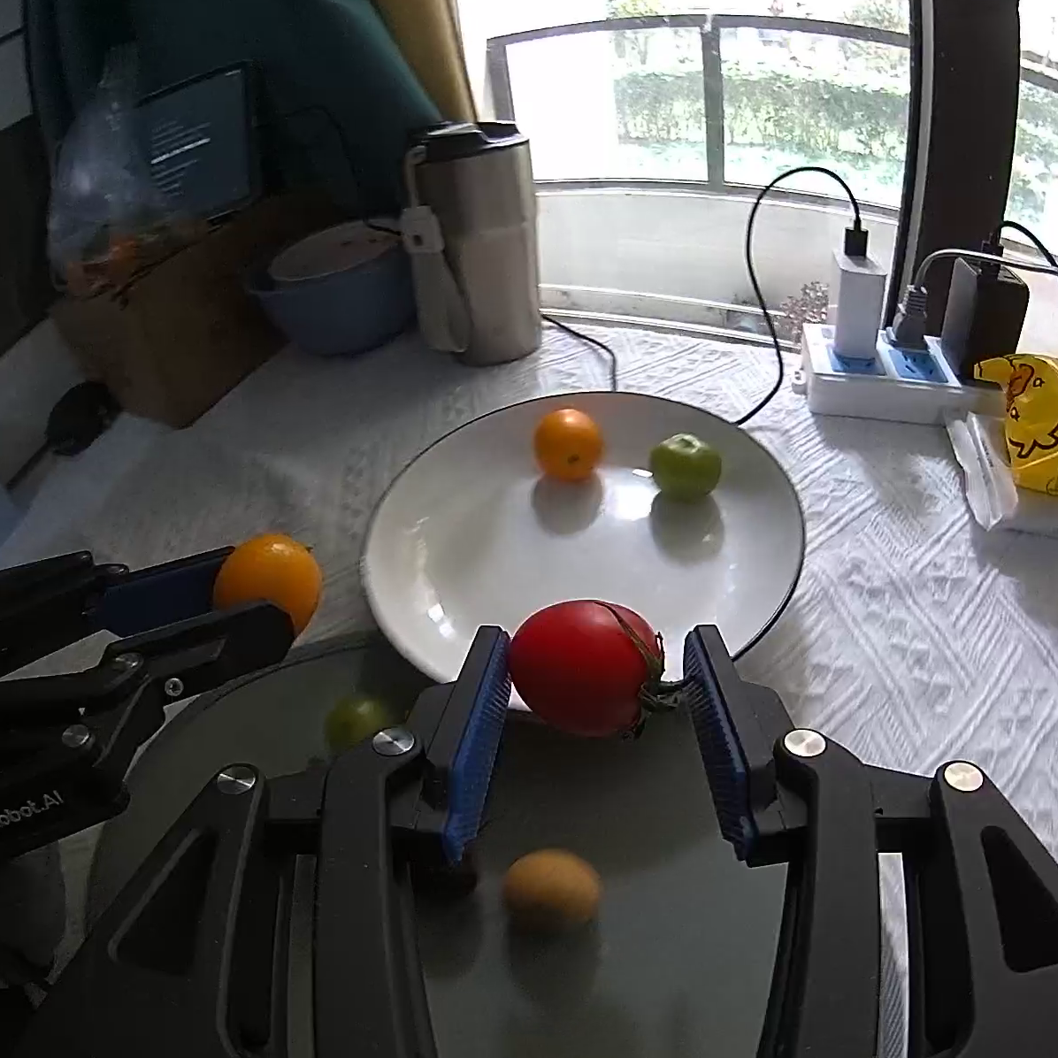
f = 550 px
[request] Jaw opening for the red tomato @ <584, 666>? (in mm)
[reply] 31 millimeters
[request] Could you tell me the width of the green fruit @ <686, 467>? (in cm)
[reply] 3.1 centimeters
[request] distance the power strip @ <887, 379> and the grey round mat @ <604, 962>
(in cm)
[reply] 30.3 centimeters
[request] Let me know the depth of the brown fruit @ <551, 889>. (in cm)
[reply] 11.8 centimeters
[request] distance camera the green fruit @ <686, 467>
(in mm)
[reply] 228 millimeters
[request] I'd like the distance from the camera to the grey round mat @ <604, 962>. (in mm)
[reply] 116 millimeters
